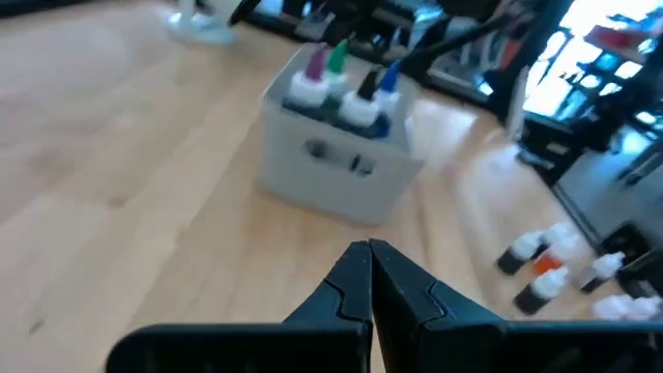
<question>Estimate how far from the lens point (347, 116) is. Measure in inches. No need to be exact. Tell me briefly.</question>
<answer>Looking through the camera, point (347, 116) is about 10 in away.</answer>
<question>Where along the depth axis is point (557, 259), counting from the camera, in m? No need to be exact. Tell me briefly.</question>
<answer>Point (557, 259) appears at a camera distance of 0.31 m.</answer>
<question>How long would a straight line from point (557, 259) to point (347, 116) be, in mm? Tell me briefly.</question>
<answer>Straight-line distance, point (557, 259) to point (347, 116): 238 mm.</answer>
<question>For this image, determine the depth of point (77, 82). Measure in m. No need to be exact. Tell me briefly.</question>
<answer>Relative to the camera, point (77, 82) sits at a depth of 0.33 m.</answer>
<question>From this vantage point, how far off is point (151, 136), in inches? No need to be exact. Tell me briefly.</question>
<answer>From the lens, point (151, 136) is about 12 in away.</answer>
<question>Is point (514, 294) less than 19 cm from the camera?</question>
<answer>No</answer>
